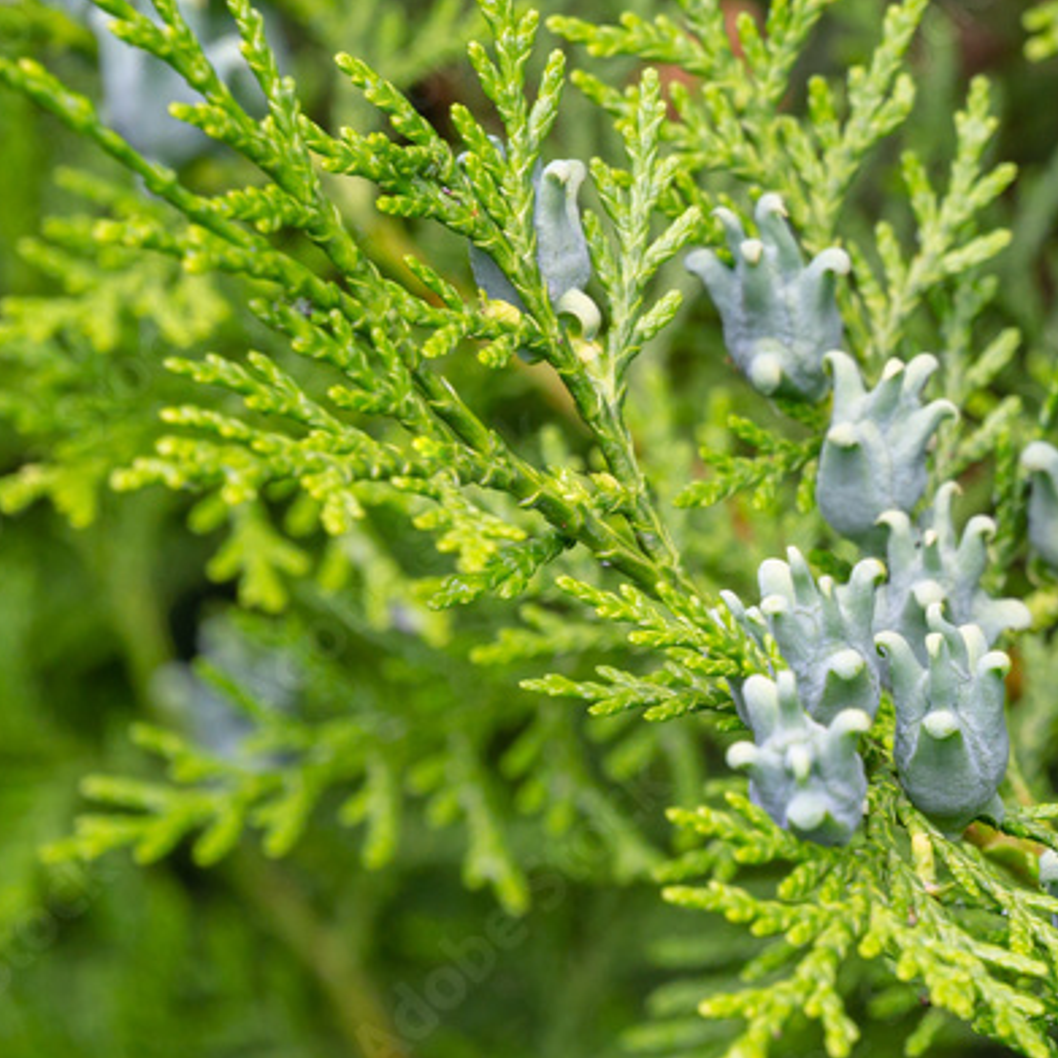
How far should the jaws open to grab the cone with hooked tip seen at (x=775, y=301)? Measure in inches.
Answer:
I'd estimate 0.5 inches.
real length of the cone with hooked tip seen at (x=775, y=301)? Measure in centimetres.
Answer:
close to 1.7 centimetres
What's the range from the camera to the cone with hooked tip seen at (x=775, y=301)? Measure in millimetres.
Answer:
247 millimetres from the camera.
